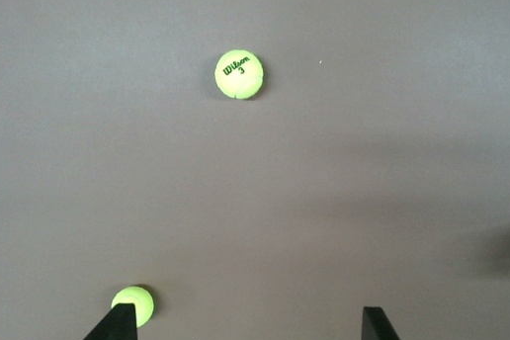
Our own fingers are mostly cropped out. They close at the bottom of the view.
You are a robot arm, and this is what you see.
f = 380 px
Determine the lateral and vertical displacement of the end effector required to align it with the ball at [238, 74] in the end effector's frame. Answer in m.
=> left by 0.039m / up by 0.179m
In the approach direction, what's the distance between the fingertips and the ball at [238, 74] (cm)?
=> 38.1cm
